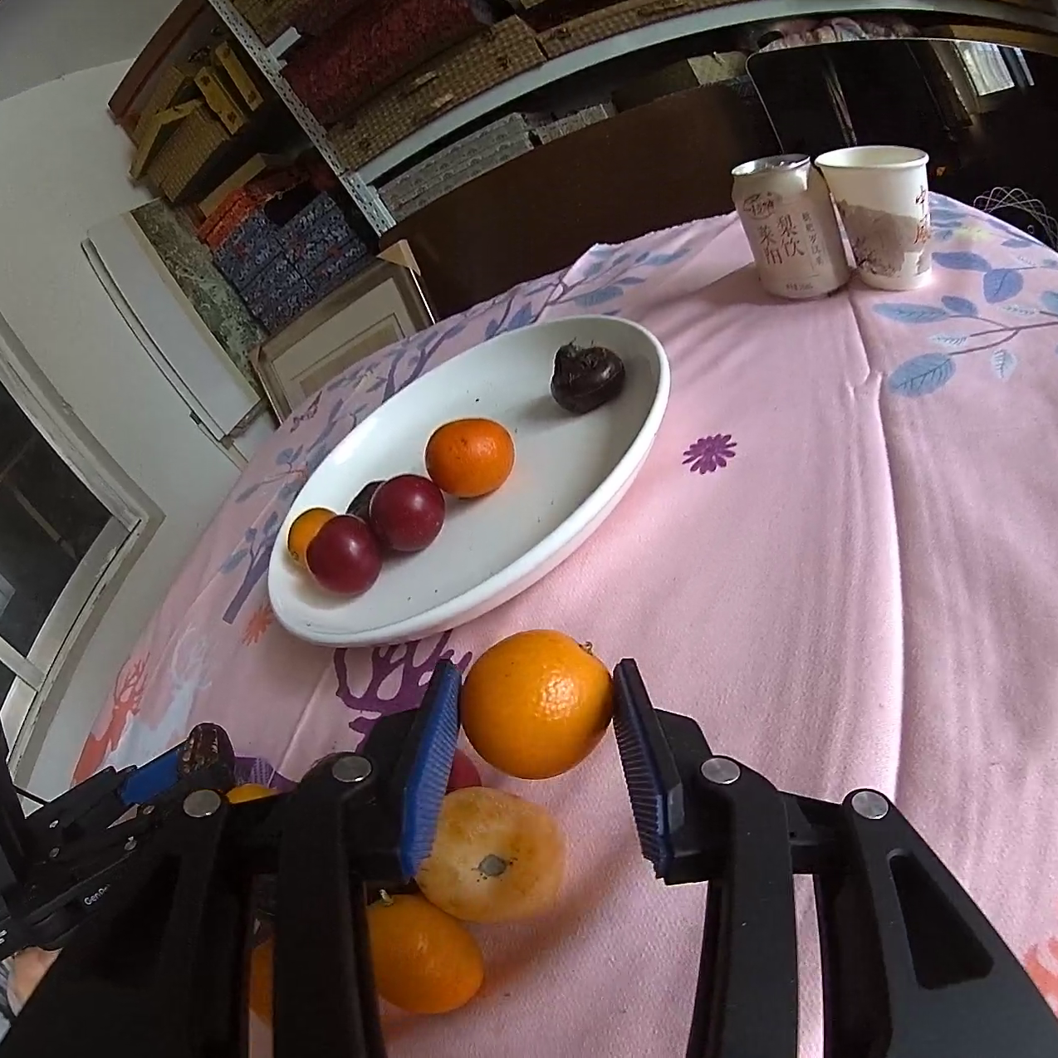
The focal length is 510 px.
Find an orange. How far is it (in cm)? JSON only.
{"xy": [537, 703], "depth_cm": 10.5}
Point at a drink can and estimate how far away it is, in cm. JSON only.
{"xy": [785, 228], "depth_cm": 23.8}
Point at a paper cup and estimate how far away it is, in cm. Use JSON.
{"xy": [889, 216], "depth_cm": 19.2}
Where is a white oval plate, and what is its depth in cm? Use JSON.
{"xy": [602, 511], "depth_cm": 18.9}
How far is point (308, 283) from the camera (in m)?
1.26
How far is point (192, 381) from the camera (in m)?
1.21
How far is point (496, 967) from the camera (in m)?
0.12
